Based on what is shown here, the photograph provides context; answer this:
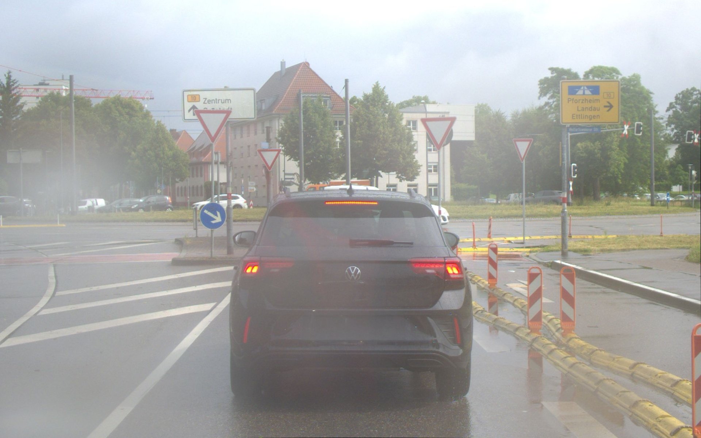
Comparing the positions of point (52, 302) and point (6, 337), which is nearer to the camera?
point (6, 337)

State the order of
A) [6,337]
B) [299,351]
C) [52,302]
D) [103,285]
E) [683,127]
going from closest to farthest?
1. [299,351]
2. [6,337]
3. [52,302]
4. [103,285]
5. [683,127]

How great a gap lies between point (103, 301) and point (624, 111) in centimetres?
1726

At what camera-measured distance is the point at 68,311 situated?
1704 centimetres

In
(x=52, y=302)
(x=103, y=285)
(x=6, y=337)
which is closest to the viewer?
(x=6, y=337)

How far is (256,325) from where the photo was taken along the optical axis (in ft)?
28.1

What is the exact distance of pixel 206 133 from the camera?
27194 mm

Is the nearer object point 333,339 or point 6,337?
point 333,339

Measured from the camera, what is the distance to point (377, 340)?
28.4 ft

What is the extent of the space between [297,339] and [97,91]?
23.3 meters

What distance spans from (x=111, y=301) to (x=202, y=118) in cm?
1349

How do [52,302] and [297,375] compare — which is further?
[52,302]

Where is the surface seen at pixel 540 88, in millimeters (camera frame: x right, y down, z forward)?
(4852, -3173, 31608)

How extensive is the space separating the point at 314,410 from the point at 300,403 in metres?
0.13

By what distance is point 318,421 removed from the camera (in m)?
8.45

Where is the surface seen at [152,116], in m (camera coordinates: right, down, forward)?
(-4.87, -2.42, 31.02)

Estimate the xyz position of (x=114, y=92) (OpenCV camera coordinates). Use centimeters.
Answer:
(-579, -300, 3093)

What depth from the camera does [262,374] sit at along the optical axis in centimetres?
860

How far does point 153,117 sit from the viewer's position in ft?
102

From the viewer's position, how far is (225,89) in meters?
31.3

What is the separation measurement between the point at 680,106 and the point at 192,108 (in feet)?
39.5

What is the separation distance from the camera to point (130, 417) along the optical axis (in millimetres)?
8563

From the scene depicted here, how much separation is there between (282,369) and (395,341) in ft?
2.64
